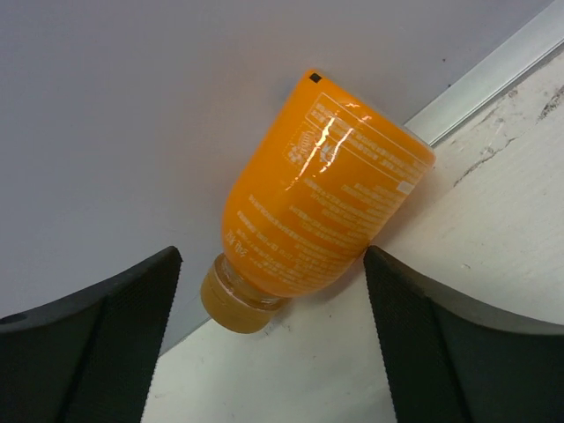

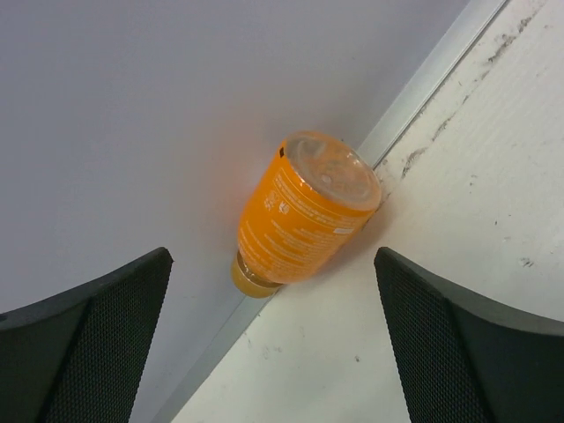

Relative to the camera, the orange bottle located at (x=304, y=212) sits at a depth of 168 millimeters.
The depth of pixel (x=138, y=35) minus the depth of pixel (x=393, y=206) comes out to -74 millimeters.
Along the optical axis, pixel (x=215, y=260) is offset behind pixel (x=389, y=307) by 108 millimeters.
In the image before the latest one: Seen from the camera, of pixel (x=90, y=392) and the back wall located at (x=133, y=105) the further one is the back wall located at (x=133, y=105).
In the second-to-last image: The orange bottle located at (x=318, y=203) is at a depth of 117 millimeters.
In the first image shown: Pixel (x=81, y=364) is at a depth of 82 millimeters.
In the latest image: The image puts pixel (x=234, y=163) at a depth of 195 millimeters.
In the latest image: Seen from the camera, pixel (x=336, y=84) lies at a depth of 197 millimeters.
